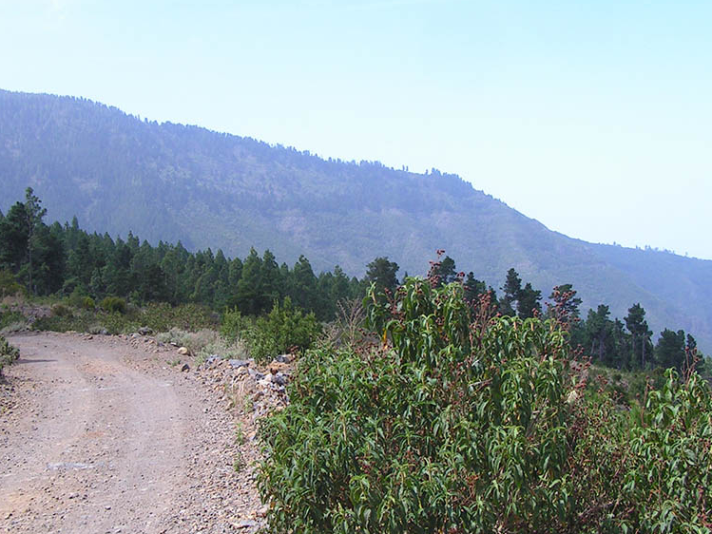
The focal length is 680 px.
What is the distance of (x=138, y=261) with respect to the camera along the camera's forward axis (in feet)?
181

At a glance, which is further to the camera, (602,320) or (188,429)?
(602,320)

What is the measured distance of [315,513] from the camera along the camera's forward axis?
3615 mm

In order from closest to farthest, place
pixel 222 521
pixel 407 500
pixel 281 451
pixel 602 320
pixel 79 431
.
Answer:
pixel 407 500
pixel 281 451
pixel 222 521
pixel 79 431
pixel 602 320

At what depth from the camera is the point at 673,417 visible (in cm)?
388

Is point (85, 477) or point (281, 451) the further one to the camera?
point (85, 477)

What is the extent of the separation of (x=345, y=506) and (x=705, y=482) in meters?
1.90

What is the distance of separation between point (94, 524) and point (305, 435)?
409cm

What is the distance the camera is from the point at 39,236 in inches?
1814

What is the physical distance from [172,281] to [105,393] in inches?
1576

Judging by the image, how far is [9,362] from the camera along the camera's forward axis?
1494 cm

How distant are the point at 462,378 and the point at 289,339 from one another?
1104cm

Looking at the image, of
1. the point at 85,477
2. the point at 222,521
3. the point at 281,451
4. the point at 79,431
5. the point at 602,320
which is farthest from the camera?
the point at 602,320

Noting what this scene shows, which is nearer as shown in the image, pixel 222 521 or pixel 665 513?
pixel 665 513

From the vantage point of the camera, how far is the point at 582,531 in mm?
3909

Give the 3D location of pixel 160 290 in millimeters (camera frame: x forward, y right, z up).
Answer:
(43733, -12557, -1511)

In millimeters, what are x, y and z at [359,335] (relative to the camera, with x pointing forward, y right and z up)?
(4901, 28, -499)

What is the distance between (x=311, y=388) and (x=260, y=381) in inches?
330

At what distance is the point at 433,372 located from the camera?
4027 millimetres

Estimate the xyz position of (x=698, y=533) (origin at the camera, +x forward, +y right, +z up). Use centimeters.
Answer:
(324, 164, -128)

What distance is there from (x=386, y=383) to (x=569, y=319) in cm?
122

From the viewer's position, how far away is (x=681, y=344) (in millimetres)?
47472

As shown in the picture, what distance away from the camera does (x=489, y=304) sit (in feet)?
14.4
